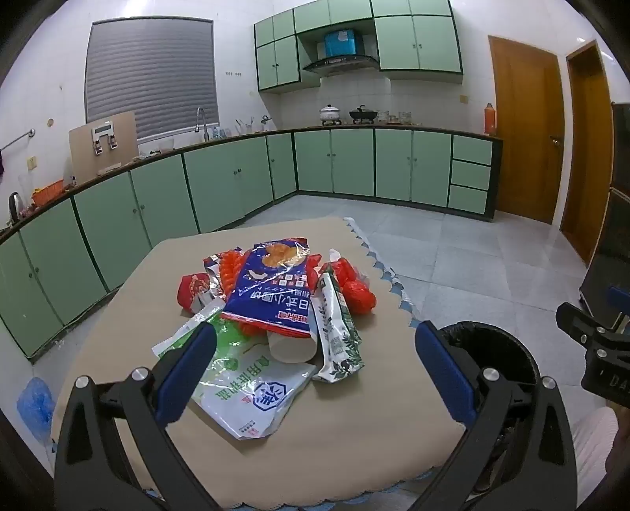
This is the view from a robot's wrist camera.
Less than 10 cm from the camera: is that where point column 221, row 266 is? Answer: no
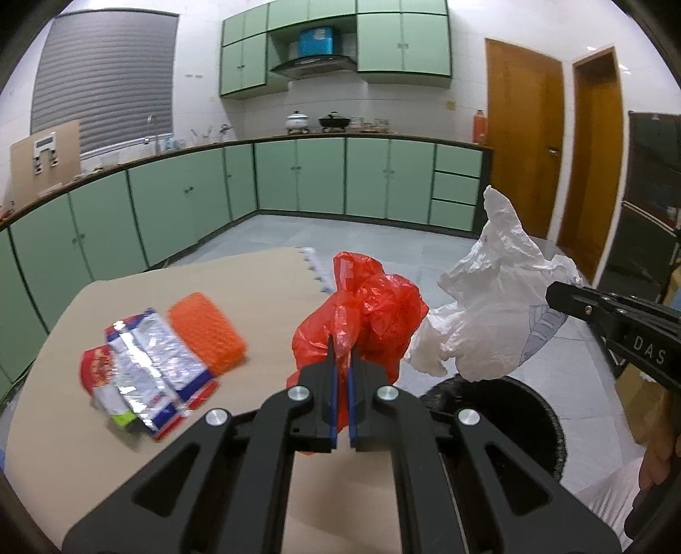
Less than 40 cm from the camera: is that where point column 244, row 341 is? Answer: yes
